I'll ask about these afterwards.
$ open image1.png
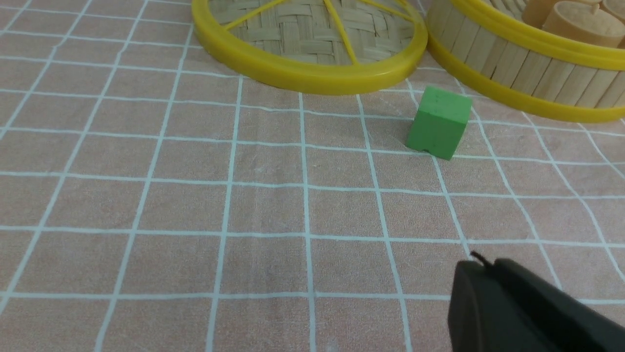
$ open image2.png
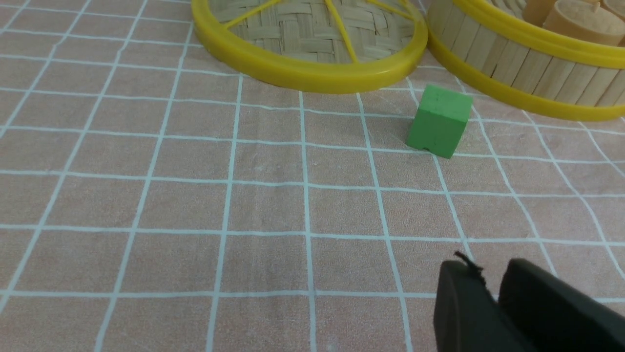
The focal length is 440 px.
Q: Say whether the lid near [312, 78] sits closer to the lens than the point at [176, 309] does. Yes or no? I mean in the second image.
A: No
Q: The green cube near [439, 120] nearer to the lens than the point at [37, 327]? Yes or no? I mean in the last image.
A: No
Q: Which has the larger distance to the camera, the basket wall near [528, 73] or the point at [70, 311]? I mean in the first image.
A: The basket wall near [528, 73]
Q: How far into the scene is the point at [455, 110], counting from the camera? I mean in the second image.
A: 302 mm
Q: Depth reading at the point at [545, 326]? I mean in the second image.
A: 92 mm
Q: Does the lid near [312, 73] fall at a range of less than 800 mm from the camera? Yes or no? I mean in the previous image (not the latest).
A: Yes
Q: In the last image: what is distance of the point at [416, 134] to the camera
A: 311 mm
